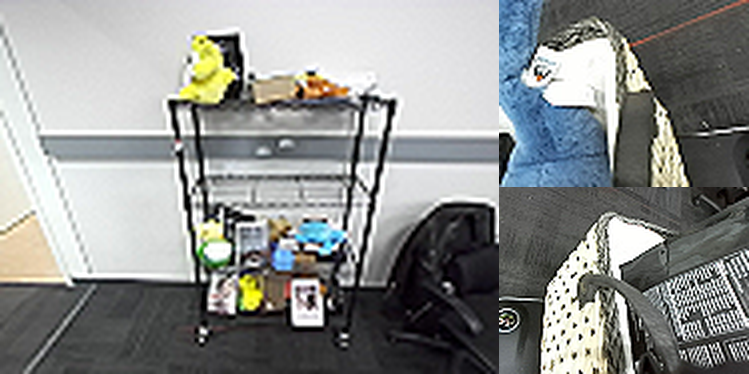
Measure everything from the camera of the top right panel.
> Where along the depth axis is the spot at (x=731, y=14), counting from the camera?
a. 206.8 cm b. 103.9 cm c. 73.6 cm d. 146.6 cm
c
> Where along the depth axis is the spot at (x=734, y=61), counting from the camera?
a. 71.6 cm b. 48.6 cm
a
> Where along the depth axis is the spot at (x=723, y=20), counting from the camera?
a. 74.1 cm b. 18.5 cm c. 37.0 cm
a
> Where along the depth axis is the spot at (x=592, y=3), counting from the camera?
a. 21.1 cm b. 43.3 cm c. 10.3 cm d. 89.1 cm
d
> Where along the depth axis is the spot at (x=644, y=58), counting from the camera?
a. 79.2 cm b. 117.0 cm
a
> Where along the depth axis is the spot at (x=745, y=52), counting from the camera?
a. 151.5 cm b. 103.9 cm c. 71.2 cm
c
